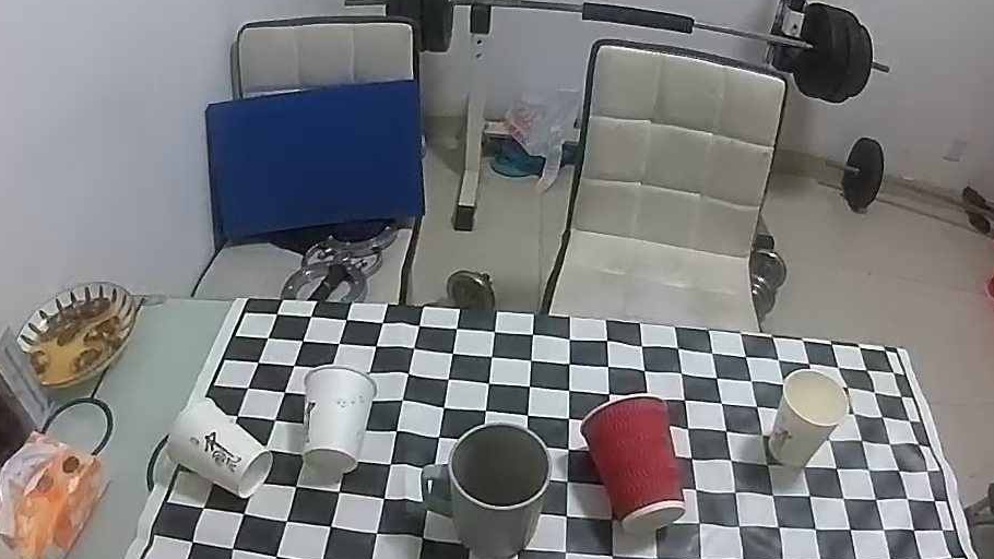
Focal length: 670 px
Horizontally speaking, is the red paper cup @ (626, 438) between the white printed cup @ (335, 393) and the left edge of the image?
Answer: no
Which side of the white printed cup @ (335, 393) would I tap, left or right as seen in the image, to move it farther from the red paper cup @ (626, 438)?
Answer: right
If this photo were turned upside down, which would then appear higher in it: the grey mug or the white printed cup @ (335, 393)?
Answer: the grey mug
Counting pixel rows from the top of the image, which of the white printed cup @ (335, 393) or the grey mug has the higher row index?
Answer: the grey mug
